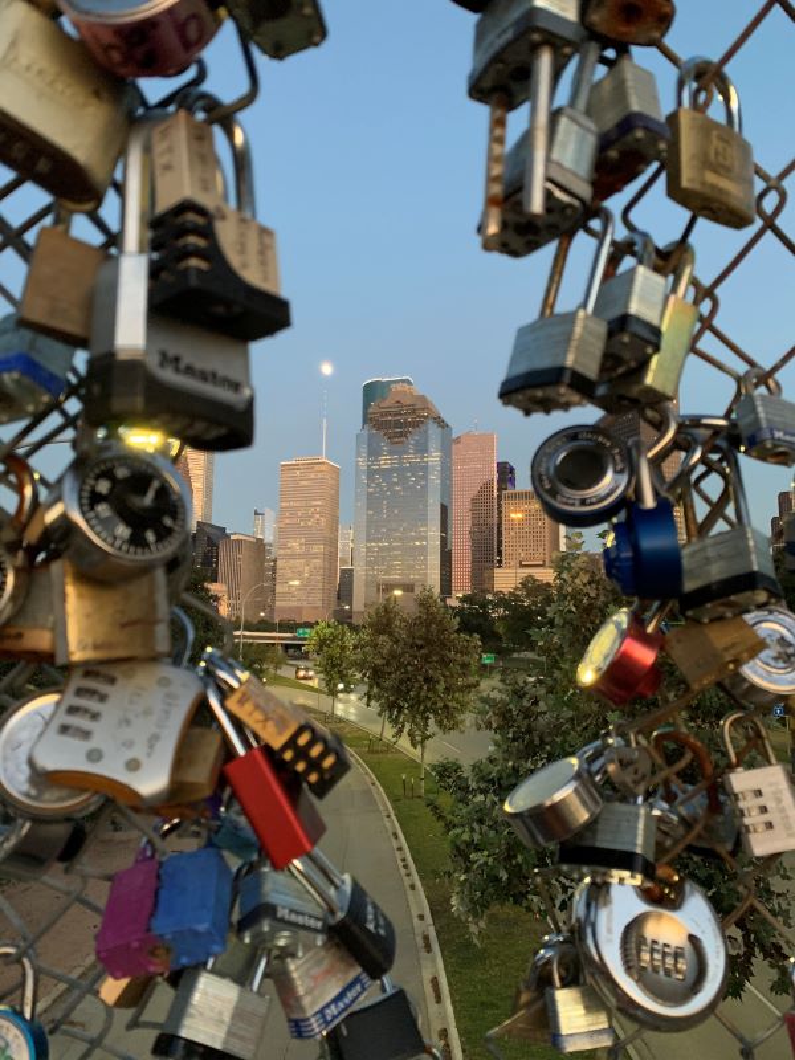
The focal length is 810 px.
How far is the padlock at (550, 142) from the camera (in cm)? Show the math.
Edge pixels: (592, 42), (520, 258)
Actual size ≈ 9.6 cm
Size in the image = √((592 - 520)² + (258 - 42)²) = 228 px
Distance = focal length × actual size / size in the image = 810 × 9.6 / 228 = 34.1 cm
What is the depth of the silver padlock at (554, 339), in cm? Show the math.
Edge pixels: (604, 207), (541, 413)
Actual size ≈ 9.2 cm
Size in the image = √((604 - 541)² + (413 - 207)²) = 215 px
Distance = focal length × actual size / size in the image = 810 × 9.2 / 215 = 34.7 cm
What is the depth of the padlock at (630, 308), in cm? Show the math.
Edge pixels: (639, 233), (618, 380)
Actual size ≈ 6.6 cm
Size in the image = √((639 - 618)² + (380 - 233)²) = 148 px
Distance = focal length × actual size / size in the image = 810 × 6.6 / 148 = 36.1 cm
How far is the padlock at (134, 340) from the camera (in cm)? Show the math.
Edge pixels: (161, 120), (132, 426)
Actual size ≈ 10.1 cm
Size in the image = √((161 - 132)² + (426 - 120)²) = 307 px
Distance = focal length × actual size / size in the image = 810 × 10.1 / 307 = 26.6 cm
